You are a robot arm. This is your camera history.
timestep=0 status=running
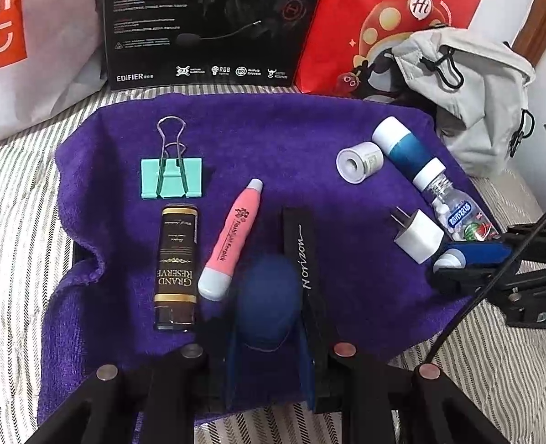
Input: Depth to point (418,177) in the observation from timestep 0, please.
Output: Roughly 23.0 cm from the viewpoint.
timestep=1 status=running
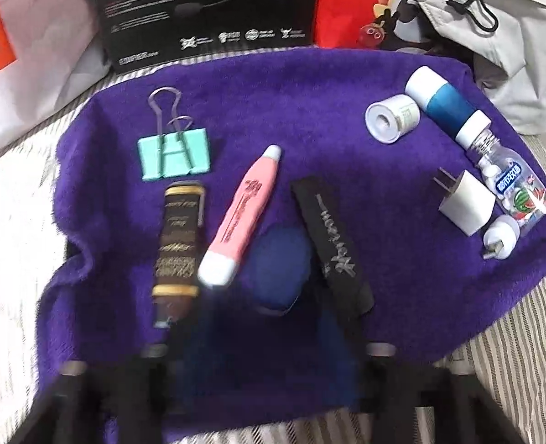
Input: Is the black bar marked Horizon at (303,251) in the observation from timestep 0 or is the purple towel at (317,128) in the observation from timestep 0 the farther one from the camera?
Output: The purple towel is the more distant one.
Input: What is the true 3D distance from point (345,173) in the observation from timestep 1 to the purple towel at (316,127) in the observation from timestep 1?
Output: About 4.3 cm, straight-line.
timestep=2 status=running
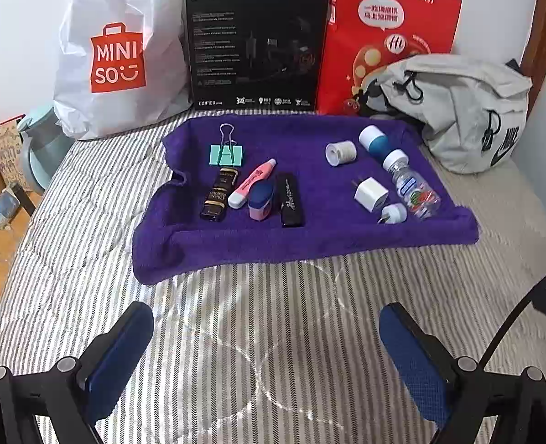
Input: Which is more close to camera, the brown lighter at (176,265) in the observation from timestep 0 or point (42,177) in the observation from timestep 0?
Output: The brown lighter at (176,265) in the observation from timestep 0 is nearer the lens.
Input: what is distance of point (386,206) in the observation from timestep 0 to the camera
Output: It's roughly 22.3 cm from the lens.
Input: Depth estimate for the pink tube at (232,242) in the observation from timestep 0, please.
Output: Looks like 16.1 cm.
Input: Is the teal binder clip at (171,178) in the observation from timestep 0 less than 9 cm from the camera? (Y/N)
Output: N
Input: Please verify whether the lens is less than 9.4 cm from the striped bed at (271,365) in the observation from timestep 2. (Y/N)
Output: N
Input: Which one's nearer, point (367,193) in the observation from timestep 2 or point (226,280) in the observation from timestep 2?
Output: Point (226,280) in the observation from timestep 2, I think.
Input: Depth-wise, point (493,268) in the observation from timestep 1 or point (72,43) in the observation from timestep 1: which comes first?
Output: Point (493,268) in the observation from timestep 1, by the look of it.
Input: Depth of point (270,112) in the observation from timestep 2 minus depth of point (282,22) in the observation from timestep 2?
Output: About 12.0 cm further away.
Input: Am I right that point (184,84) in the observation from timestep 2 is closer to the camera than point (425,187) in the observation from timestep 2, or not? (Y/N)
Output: N
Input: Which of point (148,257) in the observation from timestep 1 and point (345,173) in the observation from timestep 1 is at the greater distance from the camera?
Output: I'd go with point (345,173) in the observation from timestep 1.
